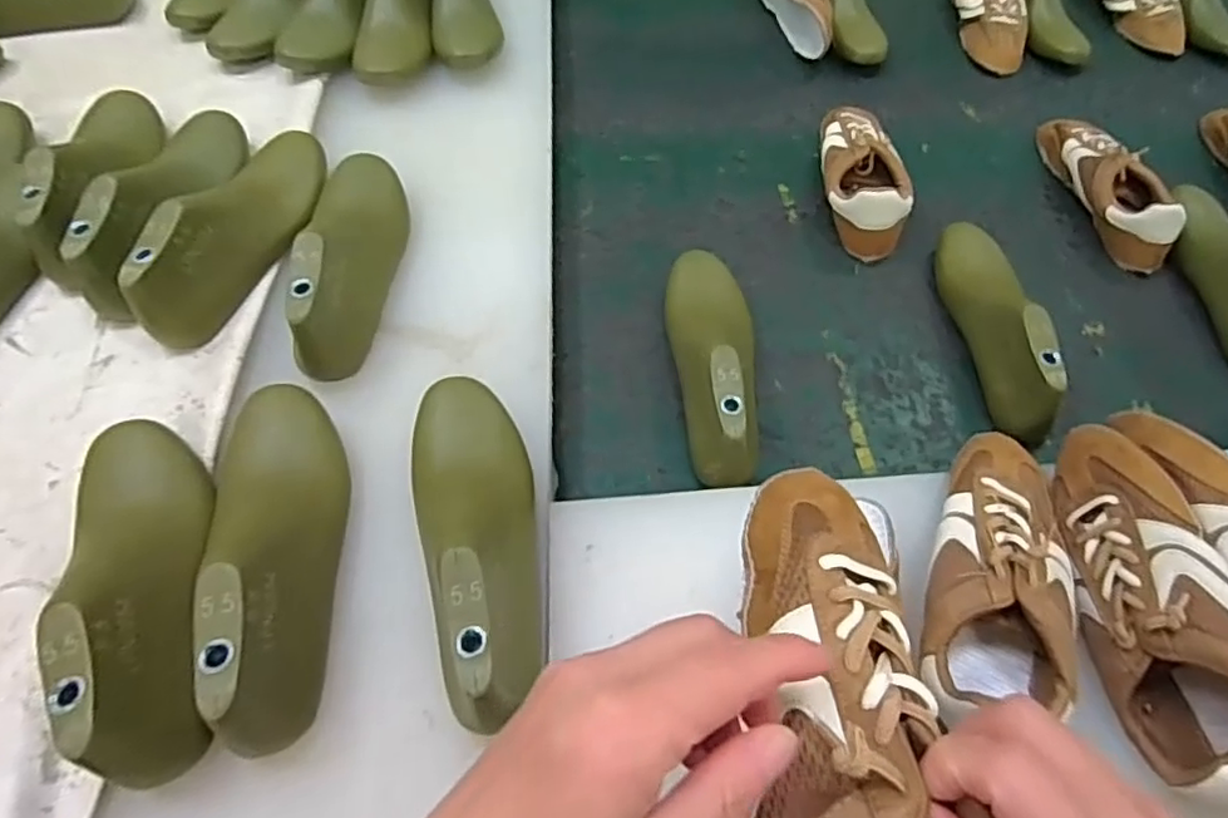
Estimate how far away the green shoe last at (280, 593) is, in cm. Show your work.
Edges: (297, 385), (242, 756)
Actual size across the line of sight ≈ 23.1 cm
Size in pixels = sqrt((297 - 242)^2 + (756 - 385)^2) = 375 px
Focal length ≈ 730 px
Distance = focal length * actual size / size in pixels = 730 * 23.1 / 375 = 45.0 cm
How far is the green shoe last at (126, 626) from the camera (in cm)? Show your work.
Edges: (135, 419), (128, 788)
Actual size across the line of sight ≈ 21.7 cm
Size in pixels = sqrt((135 - 128)^2 + (788 - 419)^2) = 369 px
Distance = focal length * actual size / size in pixels = 730 * 21.7 / 369 = 42.9 cm
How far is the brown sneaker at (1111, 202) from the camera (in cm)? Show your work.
Edges: (1051, 120), (1162, 267)
Actual size across the line of sight ≈ 19.9 cm
Size in pixels = sqrt((1162 - 1051)^2 + (267 - 120)^2) = 184 px
Distance = focal length * actual size / size in pixels = 730 * 19.9 / 184 = 79.0 cm
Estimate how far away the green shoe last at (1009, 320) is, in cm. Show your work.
Edges: (952, 224), (1043, 442)
Actual size across the line of sight ≈ 20.9 cm
Size in pixels = sqrt((1043 - 952)^2 + (442 - 224)^2) = 236 px
Distance = focal length * actual size / size in pixels = 730 * 20.9 / 236 = 64.6 cm
